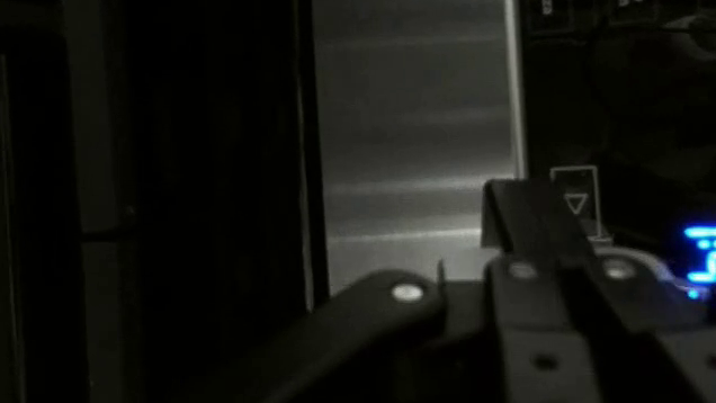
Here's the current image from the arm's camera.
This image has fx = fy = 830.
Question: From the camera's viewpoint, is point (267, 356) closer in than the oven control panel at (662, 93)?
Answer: Yes.

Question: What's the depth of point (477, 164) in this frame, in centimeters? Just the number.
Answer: 22.6

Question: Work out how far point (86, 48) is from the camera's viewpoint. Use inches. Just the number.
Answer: 11.1

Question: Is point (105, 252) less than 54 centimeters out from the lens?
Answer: Yes.

